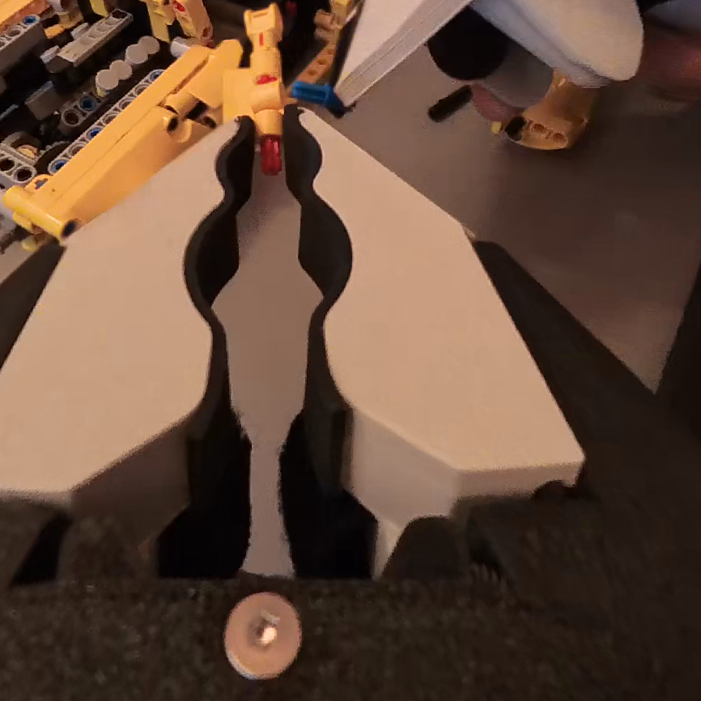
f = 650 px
The spot at (121, 303) is at a depth of 0.083 metres.
The grey table @ (554, 246) is at a depth of 0.234 metres.
The small yellow connector @ (263, 70) is at a depth of 0.142 metres.
The half-built yellow Lego car @ (108, 27) is at a depth of 0.207 metres.
The spot at (31, 2) is at a depth of 0.212 metres.
The spot at (533, 439) is at a depth of 0.076 metres.
From the lens, the spot at (594, 541) is about 0.069 metres away.
When the spot at (669, 430) and the spot at (613, 9) are compared by camera distance, the farther is the spot at (613, 9).
